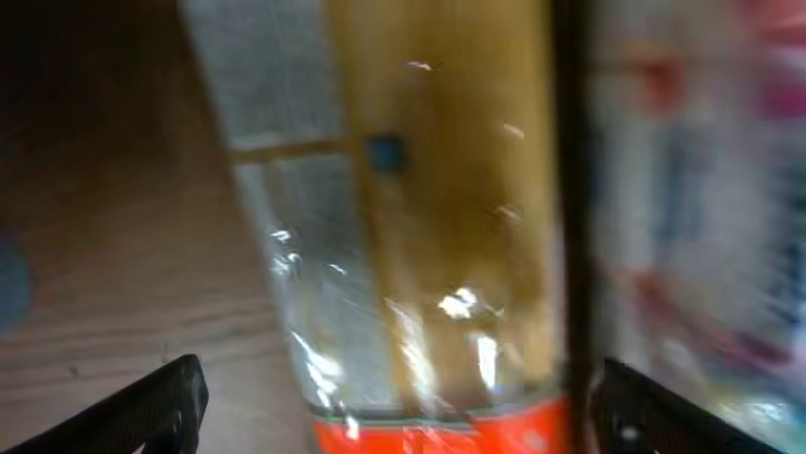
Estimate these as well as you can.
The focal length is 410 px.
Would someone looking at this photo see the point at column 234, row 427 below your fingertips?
yes

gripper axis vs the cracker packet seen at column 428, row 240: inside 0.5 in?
no

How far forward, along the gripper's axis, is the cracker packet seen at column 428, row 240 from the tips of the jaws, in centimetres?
1.9 cm

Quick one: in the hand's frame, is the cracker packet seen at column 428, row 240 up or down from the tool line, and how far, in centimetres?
up 2.6 cm

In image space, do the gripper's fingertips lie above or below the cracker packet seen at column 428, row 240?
below

